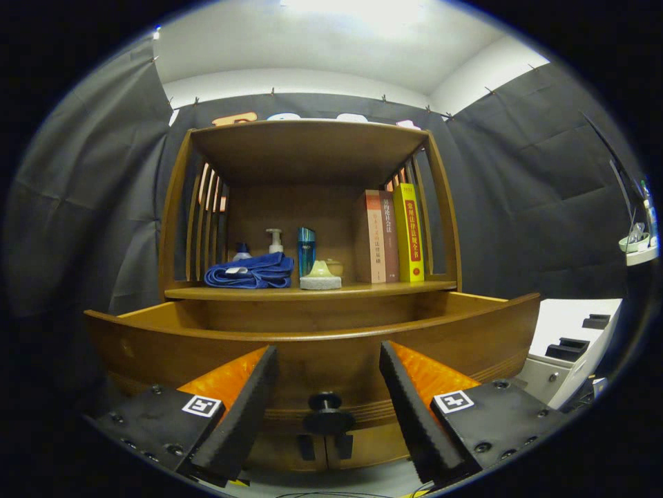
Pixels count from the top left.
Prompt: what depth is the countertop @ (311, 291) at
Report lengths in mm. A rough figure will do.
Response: It's about 381 mm away.

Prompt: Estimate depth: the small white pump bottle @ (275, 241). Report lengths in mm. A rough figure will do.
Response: I'd say 695 mm.

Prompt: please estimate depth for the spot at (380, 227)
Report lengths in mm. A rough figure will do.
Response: Roughly 585 mm from the viewpoint.

